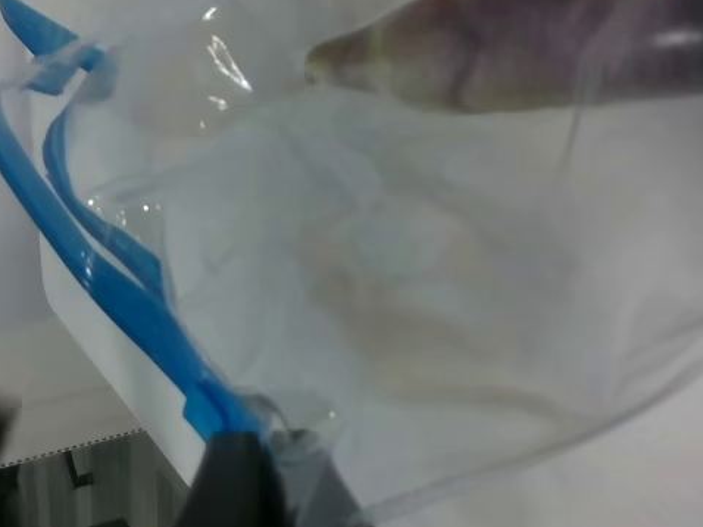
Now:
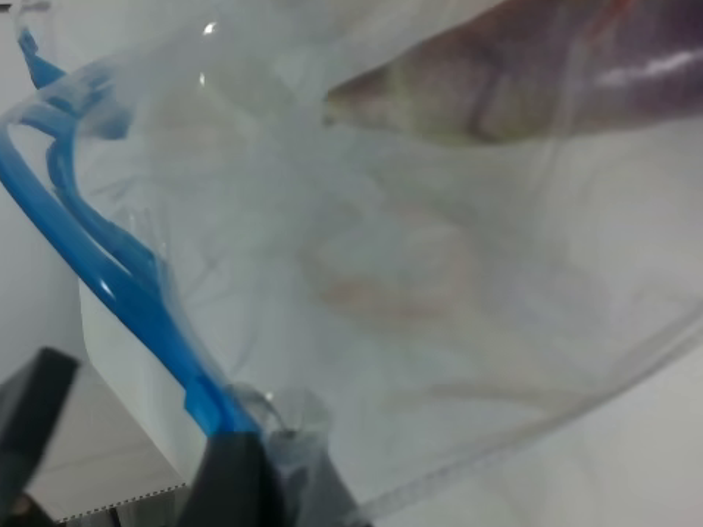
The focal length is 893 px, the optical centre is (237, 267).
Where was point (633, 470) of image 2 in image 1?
[613, 445]
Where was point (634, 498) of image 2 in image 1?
[613, 473]
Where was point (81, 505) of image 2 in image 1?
[37, 449]
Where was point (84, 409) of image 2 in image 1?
[42, 354]
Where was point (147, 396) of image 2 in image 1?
[108, 346]
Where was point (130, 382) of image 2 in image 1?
[90, 330]
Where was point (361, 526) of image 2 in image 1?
on the gripper
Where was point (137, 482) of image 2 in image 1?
[94, 427]
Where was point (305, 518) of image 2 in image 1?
on the gripper
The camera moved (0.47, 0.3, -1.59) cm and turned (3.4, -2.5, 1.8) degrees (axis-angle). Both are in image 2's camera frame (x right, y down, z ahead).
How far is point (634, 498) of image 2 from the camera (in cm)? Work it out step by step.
Match in image 1: (613, 473)
Lens distortion: small
With the camera's turn undone = (613, 473) rotated by (-3.4, 2.5, -1.8) degrees = (673, 521)
Parallax in x = 673 - 634 = 39 px
Pixels from centre = 673 - 237 = 436 px
Depth = (focal length * move right - pixels from centre * move ahead) / parallax = (893 * 0.47 - 436 * (-1.59)) / 39 = (419.71 - (-693.24)) / 39 = 1112.95 / 39 = 28.5 cm
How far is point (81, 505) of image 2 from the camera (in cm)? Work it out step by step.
Match in image 1: (37, 449)
Lens distortion: small
With the camera's turn undone = (37, 449) rotated by (-3.4, 2.5, -1.8) degrees = (82, 509)
Parallax in y = 509 - 505 = 4 px, too small to triangulate
Estimated depth: about 154.4 cm
